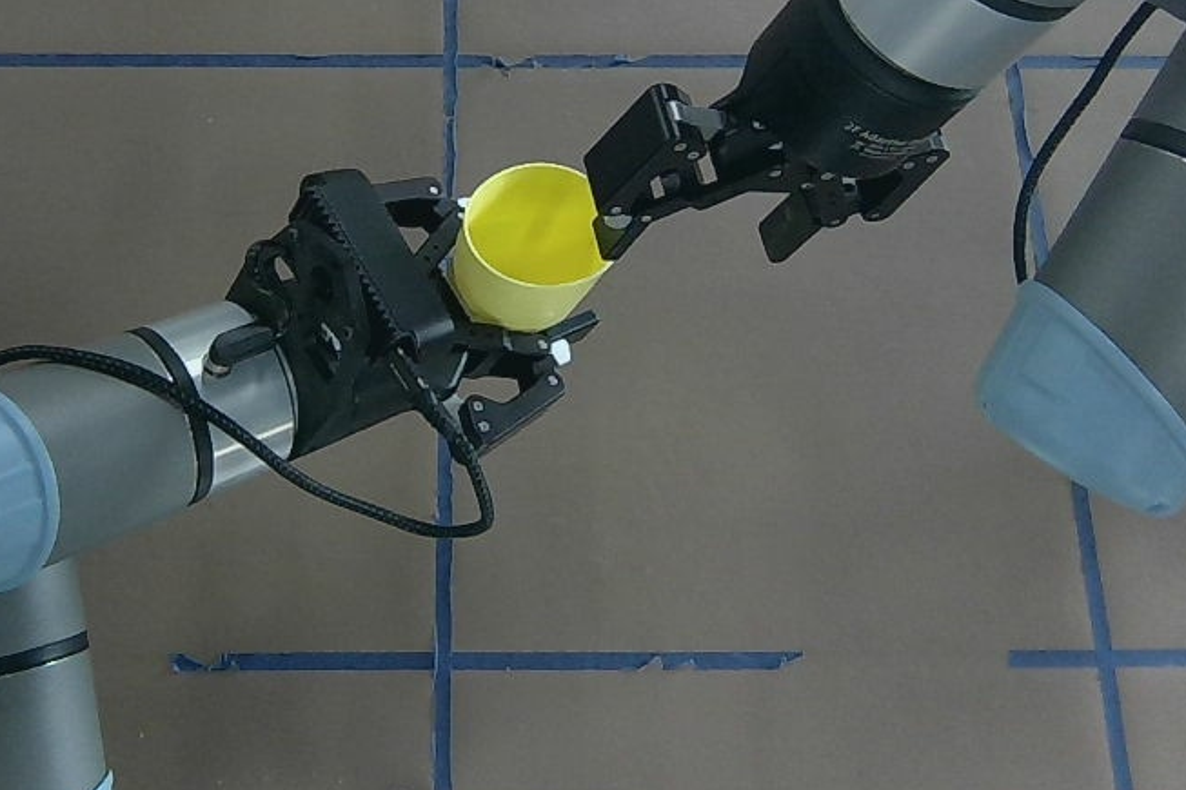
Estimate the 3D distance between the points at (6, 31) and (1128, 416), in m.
0.763
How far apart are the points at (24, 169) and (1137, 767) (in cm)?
78.6
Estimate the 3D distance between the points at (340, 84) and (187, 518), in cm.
31.0
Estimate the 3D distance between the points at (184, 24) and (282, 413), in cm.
46.5
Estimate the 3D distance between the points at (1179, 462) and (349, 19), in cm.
63.9
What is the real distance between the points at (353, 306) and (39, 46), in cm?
51.5
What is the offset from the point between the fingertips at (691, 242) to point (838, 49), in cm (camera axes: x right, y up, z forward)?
2.8, 7.2, -14.8
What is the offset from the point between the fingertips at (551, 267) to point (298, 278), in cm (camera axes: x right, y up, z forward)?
-10.8, 0.2, -14.9
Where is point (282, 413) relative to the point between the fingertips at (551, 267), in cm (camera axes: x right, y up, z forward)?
-11.6, -5.3, -13.9
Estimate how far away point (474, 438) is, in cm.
56.2
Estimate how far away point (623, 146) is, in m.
0.517
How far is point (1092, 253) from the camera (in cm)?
40.3
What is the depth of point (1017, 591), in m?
0.772
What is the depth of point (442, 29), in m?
0.904
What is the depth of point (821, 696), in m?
0.753
